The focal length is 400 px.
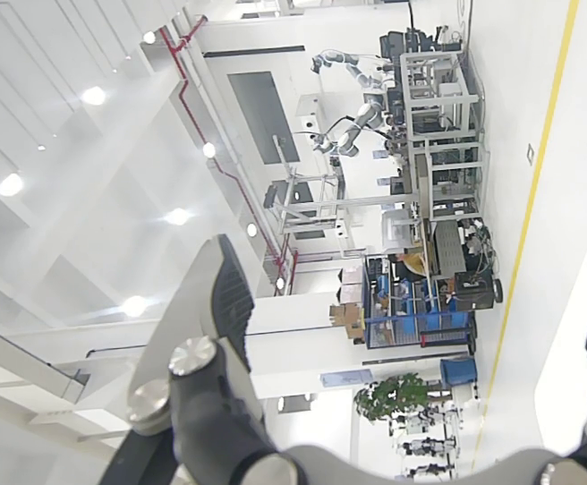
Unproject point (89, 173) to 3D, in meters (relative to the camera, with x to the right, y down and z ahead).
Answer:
(-2.779, -1.080, 7.082)

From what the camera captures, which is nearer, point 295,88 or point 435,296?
point 435,296

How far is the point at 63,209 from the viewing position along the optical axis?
695.3 centimetres

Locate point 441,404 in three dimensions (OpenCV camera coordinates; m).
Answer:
(2.652, 2.926, 6.926)

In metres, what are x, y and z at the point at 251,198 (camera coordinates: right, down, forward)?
(-0.835, -1.102, 10.289)

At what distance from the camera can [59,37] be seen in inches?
209.55

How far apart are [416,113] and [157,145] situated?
5.849 m

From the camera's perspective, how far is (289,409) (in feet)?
33.493

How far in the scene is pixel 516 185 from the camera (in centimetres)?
276.8

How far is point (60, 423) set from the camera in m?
8.350

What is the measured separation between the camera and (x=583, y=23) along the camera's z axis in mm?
1458

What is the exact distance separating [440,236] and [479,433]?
145.35 inches

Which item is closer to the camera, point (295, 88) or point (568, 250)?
point (568, 250)

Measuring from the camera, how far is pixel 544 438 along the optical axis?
703mm

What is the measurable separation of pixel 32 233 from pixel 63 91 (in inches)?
95.05

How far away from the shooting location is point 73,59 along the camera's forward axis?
17.900 ft

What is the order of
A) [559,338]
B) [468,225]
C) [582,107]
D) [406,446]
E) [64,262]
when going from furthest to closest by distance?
1. [406,446]
2. [64,262]
3. [468,225]
4. [582,107]
5. [559,338]

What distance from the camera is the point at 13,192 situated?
676.7 cm

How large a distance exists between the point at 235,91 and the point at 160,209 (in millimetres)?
3045

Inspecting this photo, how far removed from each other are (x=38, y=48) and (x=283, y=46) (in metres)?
4.814

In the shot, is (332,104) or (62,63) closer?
(62,63)

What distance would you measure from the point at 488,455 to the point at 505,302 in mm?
3060

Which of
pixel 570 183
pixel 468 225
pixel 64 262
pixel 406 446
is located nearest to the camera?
pixel 570 183
